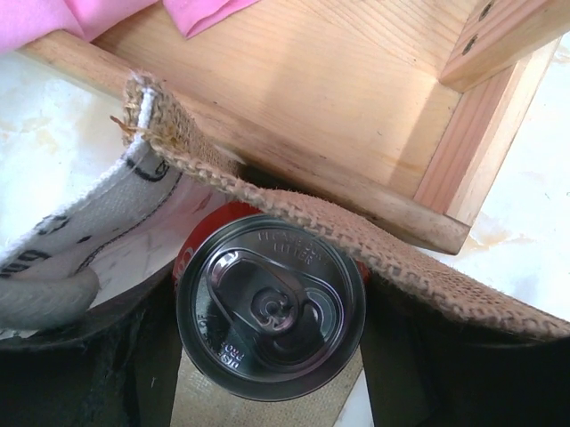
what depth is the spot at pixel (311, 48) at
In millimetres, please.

The spot at pixel (311, 48) sits about 207 millimetres away.

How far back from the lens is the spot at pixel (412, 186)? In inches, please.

8.4 inches.

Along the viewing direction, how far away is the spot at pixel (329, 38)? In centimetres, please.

Roughly 20.7 centimetres from the viewpoint.

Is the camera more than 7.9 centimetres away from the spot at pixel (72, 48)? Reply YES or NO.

YES

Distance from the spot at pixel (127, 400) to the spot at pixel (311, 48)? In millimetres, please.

198 millimetres

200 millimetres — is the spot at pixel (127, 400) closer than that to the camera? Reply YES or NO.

YES

